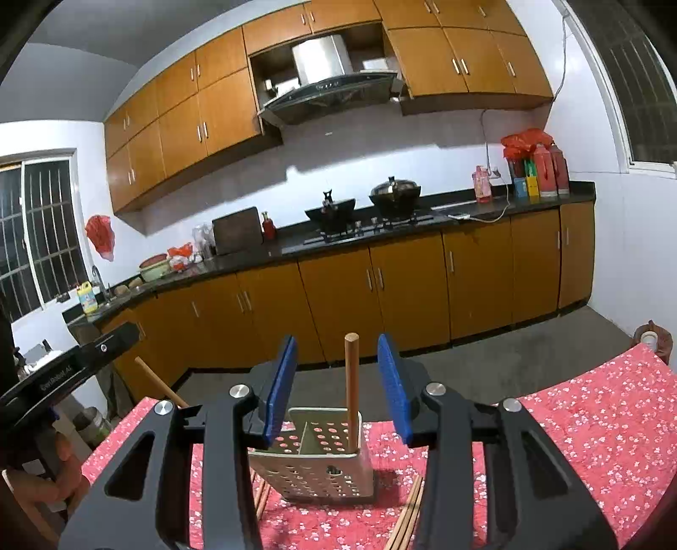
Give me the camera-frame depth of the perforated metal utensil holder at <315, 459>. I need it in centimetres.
19.3 centimetres
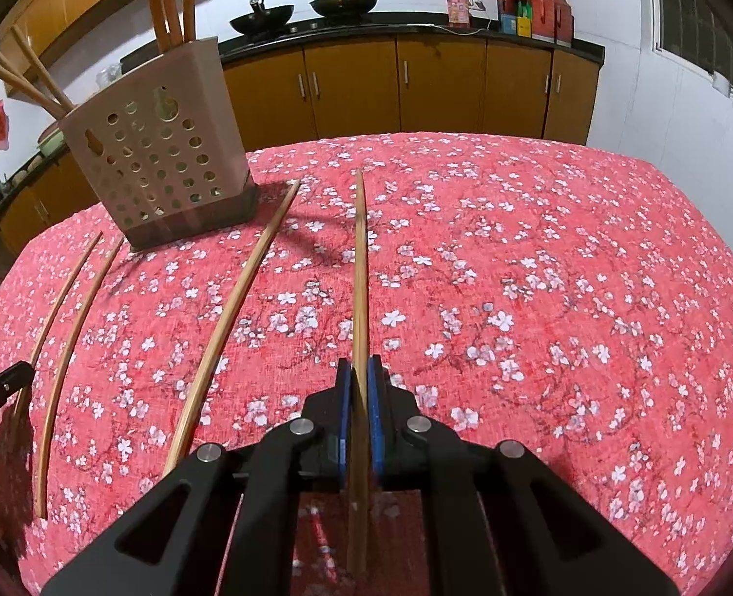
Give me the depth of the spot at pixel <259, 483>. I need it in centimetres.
5.6 centimetres
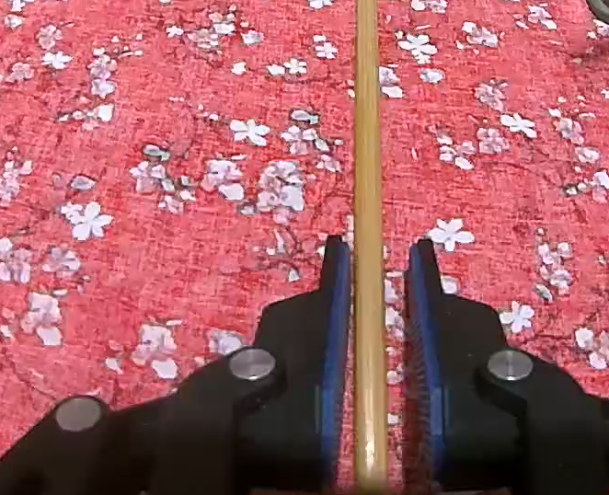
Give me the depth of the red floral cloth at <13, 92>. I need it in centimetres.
15.2 centimetres
